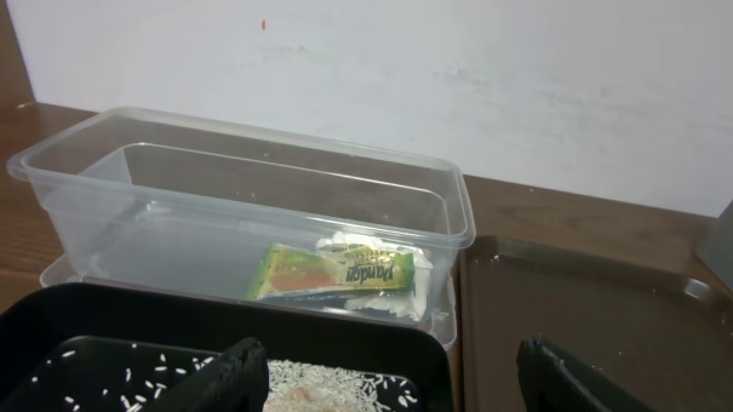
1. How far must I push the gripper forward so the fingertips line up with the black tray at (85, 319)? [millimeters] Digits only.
136
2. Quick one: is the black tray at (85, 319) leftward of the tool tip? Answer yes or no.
Yes
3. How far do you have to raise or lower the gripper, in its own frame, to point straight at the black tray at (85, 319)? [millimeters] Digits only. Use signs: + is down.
106
